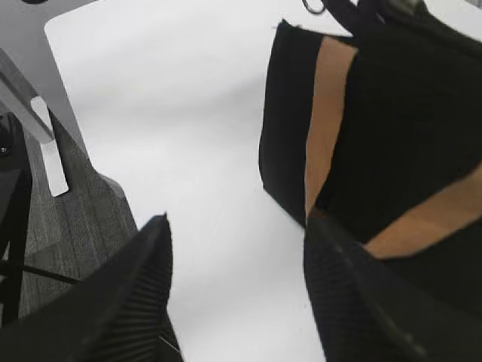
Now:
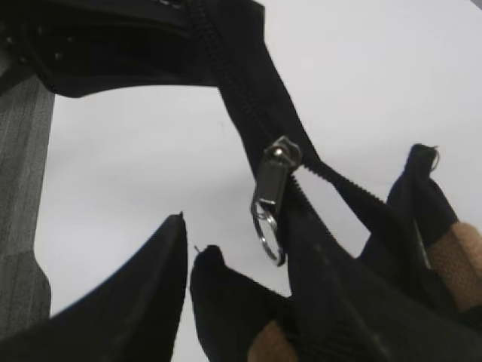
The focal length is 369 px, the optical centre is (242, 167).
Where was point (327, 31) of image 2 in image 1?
out of view
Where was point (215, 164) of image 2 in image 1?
[220, 81]
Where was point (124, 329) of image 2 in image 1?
on the gripper
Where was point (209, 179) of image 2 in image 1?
[220, 91]
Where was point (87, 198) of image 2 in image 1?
[127, 125]
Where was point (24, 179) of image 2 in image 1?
out of view
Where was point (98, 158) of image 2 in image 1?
[124, 99]
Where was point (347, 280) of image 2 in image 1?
on the gripper
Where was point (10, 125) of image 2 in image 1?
out of view
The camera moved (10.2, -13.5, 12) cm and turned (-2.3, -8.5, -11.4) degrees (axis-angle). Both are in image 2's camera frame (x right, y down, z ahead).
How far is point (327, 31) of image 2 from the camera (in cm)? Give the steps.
In image 1: out of view, so can't triangulate
Depth ≈ 48.9 cm
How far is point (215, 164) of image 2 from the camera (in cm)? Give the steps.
In image 1: (220, 81)
Lens distortion: small
With the camera's turn undone = (220, 81) rotated by (2.3, 8.5, 11.4) degrees = (294, 68)
Parallax in y = 68 - 164 = -96 px
Pixels from centre = 68 - 167 = -99 px
Depth = (focal length * move down - pixels from centre * move ahead) / parallax = (369 * (-13.5) - (-99) * 12) / (-96) = (-4981.5 - (-1188)) / (-96) = -3793.5 / (-96) = 39.5 cm
